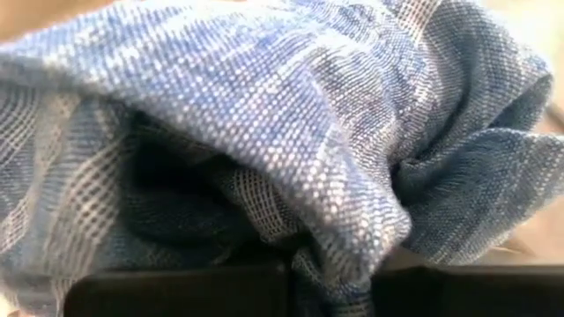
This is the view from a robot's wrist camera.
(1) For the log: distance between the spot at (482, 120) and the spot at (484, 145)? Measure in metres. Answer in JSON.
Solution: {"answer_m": 0.012}
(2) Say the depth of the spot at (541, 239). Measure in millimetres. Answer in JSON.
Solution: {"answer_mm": 221}
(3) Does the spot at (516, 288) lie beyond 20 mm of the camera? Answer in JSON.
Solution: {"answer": true}
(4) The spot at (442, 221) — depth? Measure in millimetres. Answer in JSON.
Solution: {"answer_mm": 92}
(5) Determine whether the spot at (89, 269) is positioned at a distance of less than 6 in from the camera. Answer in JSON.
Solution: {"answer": true}
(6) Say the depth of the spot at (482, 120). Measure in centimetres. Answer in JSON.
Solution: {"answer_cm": 9.4}
